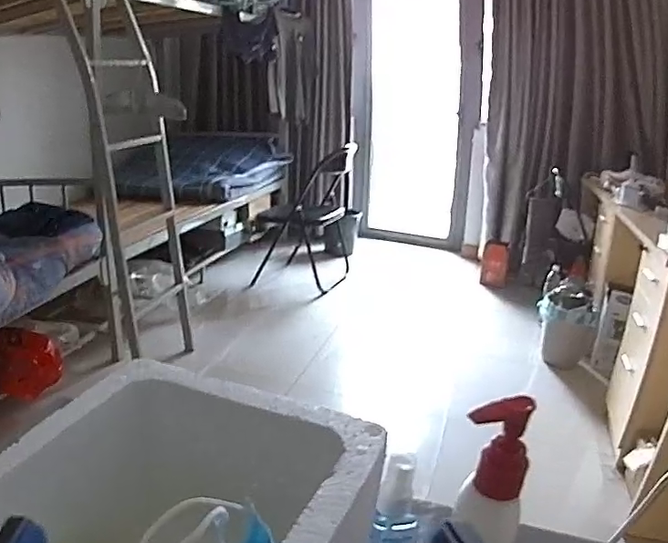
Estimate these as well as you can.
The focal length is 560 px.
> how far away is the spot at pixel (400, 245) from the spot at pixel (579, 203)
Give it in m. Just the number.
1.33
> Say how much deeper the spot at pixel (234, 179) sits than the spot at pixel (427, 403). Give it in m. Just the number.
1.09
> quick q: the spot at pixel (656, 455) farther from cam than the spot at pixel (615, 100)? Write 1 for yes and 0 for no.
0
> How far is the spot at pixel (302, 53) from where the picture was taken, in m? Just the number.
3.57
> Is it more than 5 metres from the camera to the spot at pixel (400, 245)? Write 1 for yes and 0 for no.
0
